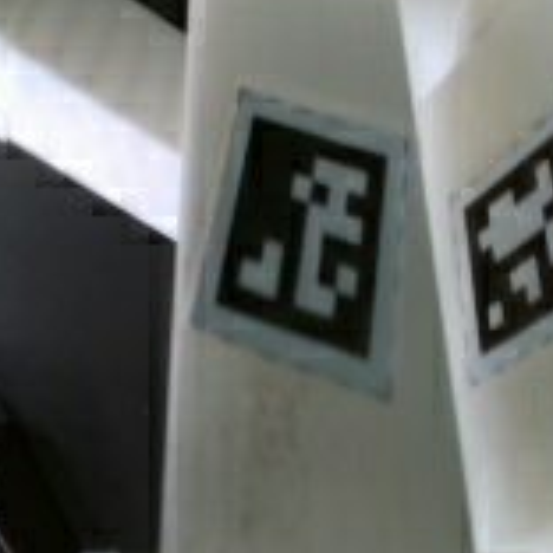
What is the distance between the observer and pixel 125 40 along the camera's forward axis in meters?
0.165

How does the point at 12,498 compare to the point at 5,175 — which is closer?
the point at 5,175

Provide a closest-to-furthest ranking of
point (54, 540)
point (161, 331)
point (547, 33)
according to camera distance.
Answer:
point (547, 33), point (161, 331), point (54, 540)

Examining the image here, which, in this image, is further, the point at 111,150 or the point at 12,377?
the point at 12,377

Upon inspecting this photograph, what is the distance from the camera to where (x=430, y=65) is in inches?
5.98

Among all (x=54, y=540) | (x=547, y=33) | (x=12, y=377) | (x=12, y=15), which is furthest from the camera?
(x=54, y=540)

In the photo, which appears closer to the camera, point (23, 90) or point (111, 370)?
point (23, 90)

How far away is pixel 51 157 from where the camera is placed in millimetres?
164

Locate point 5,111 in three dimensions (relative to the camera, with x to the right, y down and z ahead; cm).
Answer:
(-7.7, -2.6, 16.0)

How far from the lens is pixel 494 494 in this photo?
10.3cm

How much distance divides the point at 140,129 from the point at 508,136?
0.094m

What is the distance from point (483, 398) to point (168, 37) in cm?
11.1

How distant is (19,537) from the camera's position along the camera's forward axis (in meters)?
0.294

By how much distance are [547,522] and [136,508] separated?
0.252m

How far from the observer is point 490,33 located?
131 mm

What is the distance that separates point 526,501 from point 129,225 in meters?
0.158

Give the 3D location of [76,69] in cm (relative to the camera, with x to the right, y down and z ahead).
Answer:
(-5.5, -3.2, 15.5)

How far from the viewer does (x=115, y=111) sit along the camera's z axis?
0.155 metres

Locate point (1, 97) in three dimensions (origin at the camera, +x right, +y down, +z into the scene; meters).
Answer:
(-0.077, -0.028, 0.158)

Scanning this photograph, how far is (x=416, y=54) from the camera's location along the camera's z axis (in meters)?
0.152

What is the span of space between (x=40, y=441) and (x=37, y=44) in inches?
6.96

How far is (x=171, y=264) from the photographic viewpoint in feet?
0.724
